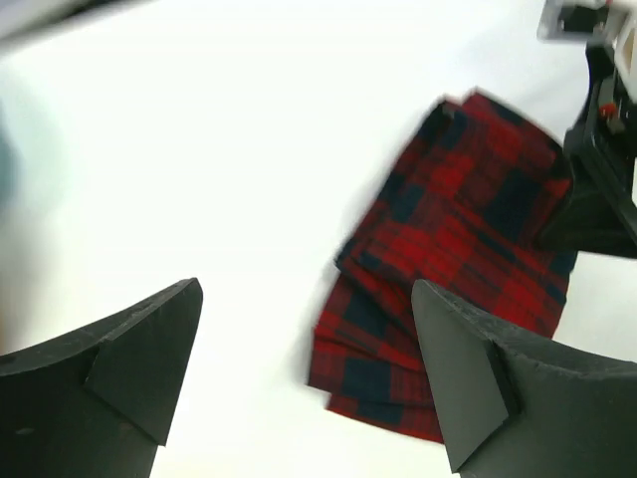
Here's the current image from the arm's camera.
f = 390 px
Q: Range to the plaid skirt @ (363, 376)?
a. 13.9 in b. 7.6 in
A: a
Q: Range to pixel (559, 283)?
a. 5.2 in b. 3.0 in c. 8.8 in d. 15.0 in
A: d
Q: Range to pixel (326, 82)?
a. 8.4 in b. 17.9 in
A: b
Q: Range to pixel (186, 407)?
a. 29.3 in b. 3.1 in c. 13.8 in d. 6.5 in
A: c
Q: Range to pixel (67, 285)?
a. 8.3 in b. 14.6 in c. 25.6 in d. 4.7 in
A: b
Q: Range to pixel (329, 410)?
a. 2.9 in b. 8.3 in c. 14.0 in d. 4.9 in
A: c
